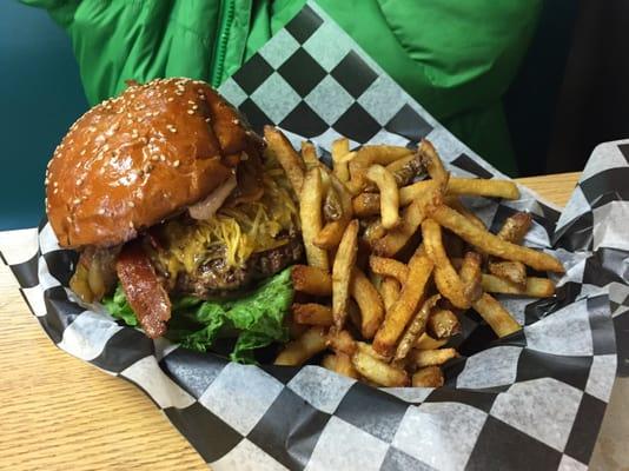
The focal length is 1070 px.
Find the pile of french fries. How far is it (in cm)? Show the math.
Location: (397, 261)
Opposite edges: (267, 148), (520, 327)
Apparent size = √((520 - 267)² + (327 - 148)²) = 310 px
True size ≈ 15.7 cm
Depth = focal length × true size / apparent size = 1070 × 15.7 / 310 = 54.2 cm
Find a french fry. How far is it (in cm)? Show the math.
Location: (494, 241)
Opposite edges: (430, 212), (562, 272)
Apparent size = √((562 - 430)² + (272 - 212)²) = 145 px
True size ≈ 7.5 cm
Depth = focal length × true size / apparent size = 1070 × 7.5 / 145 = 55.3 cm
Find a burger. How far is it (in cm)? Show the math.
Location: (176, 217)
Opposite edges: (95, 106), (267, 344)
Apparent size = √((267 - 95)² + (344 - 106)²) = 294 px
True size ≈ 14.7 cm
Depth = focal length × true size / apparent size = 1070 × 14.7 / 294 = 53.5 cm
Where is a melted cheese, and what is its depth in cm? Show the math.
Location: (233, 229)
Opposite edges: (160, 264), (295, 199)
Apparent size = √((295 - 160)² + (264 - 199)²) = 150 px
True size ≈ 7.5 cm
Depth = focal length × true size / apparent size = 1070 × 7.5 / 150 = 53.5 cm
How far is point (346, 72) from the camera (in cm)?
69.1
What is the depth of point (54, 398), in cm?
52.8
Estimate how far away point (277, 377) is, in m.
0.493
